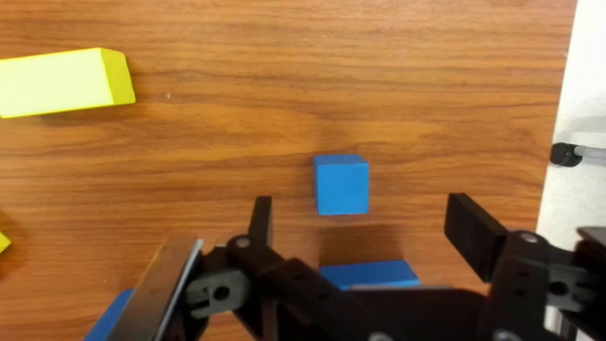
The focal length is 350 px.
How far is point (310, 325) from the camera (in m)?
0.078
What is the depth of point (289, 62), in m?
0.209
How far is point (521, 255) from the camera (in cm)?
10.4
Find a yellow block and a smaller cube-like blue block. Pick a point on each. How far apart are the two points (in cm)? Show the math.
Yellow block: at (72, 79), depth ≈ 17.9 cm
Smaller cube-like blue block: at (339, 169), depth ≈ 19.6 cm
Gap across the image ≈ 14.7 cm
Depth gap = 19.6 - 17.9 = 1.7 cm
Straight-line distance = sqrt(gap across the image^2 + depth gap^2) = sqrt(14.7^2 + 1.7^2) = 14.8 cm
